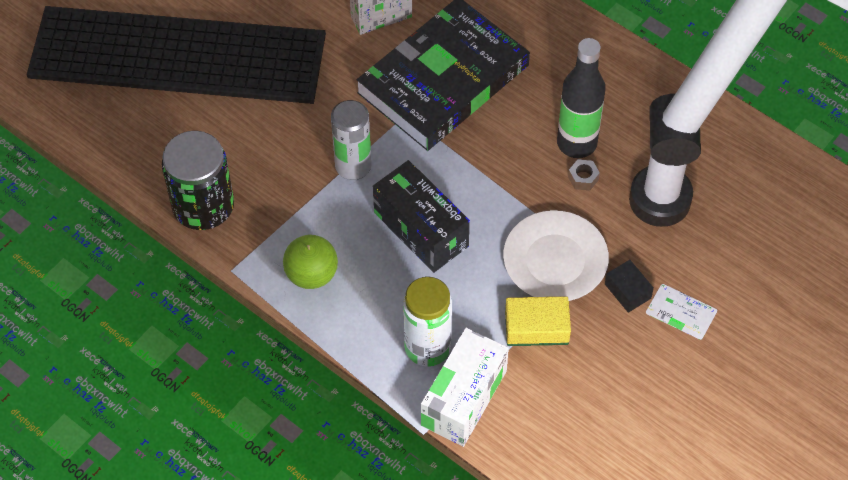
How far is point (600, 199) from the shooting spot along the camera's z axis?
2.55 m

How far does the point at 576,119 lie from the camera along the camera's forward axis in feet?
8.21

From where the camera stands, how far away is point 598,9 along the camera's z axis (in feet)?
12.06

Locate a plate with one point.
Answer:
(556, 255)

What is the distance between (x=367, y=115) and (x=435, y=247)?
20.9 centimetres

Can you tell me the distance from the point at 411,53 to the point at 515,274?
0.40m

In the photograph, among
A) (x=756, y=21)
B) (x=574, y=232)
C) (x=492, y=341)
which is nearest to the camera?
(x=756, y=21)

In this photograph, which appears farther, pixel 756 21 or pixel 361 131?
pixel 361 131

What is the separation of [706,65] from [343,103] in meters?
0.53

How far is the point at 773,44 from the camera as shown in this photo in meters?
3.63

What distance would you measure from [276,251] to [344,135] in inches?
7.64

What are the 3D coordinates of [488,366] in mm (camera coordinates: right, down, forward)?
(85, 167, 2335)

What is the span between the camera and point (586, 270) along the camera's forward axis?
8.146 ft

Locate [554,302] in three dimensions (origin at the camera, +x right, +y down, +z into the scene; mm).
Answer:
(178, 85, 2420)

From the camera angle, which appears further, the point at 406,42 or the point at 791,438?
the point at 406,42

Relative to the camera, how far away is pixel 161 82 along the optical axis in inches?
103.98

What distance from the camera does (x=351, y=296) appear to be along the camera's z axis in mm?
2471

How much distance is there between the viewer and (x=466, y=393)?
7.596ft
